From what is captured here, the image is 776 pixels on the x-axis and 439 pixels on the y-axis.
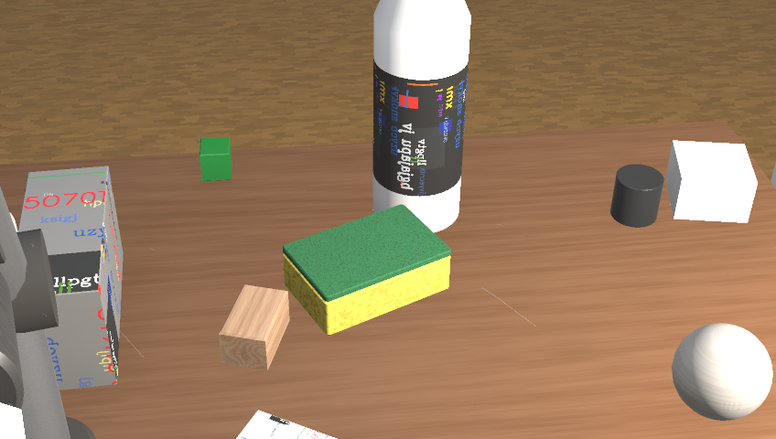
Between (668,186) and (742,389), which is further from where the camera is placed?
(668,186)

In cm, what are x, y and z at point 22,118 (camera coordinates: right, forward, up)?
(-81.6, 242.7, 22.6)

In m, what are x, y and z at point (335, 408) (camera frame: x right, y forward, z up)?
(-0.037, 0.765, -0.133)

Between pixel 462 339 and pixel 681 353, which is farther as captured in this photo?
pixel 462 339

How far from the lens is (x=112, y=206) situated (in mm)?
851

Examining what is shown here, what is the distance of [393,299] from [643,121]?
68.08 inches

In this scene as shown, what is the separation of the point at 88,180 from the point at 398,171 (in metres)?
0.247

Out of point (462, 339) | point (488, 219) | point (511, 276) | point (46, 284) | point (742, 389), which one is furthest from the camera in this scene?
point (488, 219)

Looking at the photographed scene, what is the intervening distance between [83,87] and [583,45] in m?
1.228

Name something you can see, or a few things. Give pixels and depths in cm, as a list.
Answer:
- ball [722, 371]: 72.0 cm
- cylinder [636, 195]: 92.1 cm

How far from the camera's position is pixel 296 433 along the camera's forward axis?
2.325ft

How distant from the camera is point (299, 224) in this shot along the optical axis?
3.080 ft

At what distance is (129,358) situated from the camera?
803 mm

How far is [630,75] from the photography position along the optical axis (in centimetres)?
261.9

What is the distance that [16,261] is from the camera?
0.556 m

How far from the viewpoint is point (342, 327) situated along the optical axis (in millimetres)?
826

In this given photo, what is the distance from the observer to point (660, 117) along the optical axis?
246.2 centimetres

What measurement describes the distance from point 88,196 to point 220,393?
0.182m
